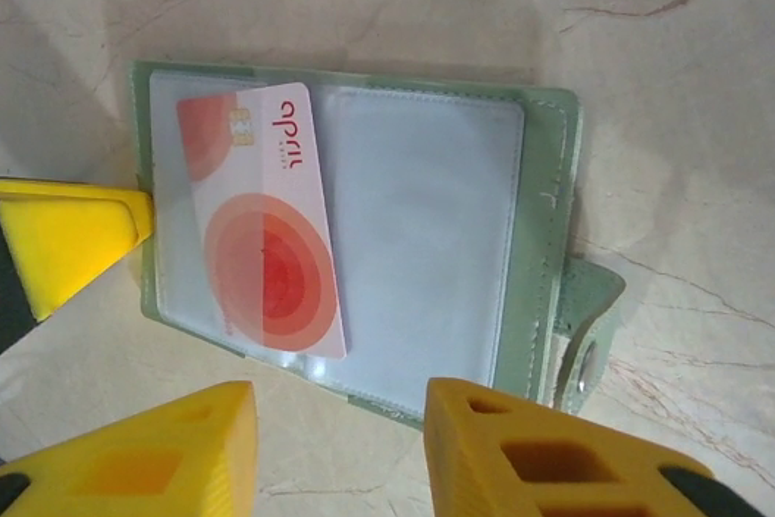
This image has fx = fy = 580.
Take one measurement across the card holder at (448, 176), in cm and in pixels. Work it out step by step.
Real size ≈ 10.0 cm
Edge pixels: (335, 389), (358, 74)
Apparent size = √((358 - 335)² + (389 - 74)²) = 316 px
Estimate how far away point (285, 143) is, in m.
0.174
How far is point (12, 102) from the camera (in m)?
0.273
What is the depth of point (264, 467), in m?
0.221
